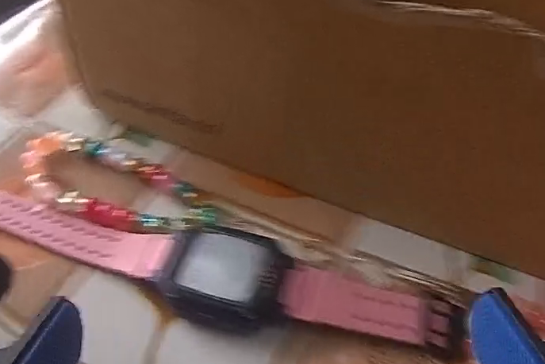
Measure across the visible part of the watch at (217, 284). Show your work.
True size ~ 4.0 cm
Opposite edges: (210, 327), (228, 228)
Size in pixels = sqrt((228 - 210)**2 + (327 - 228)**2) = 101 px
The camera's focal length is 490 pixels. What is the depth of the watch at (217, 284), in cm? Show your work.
Depth = focal length * true size / size in pixels = 490 * 4.0 / 101 = 19.4 cm
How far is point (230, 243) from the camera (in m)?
0.19
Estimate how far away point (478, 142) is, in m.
0.15
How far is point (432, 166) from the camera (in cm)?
17.1
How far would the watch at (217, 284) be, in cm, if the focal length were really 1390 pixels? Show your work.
Depth = focal length * true size / size in pixels = 1390 * 4.0 / 101 = 55.0 cm
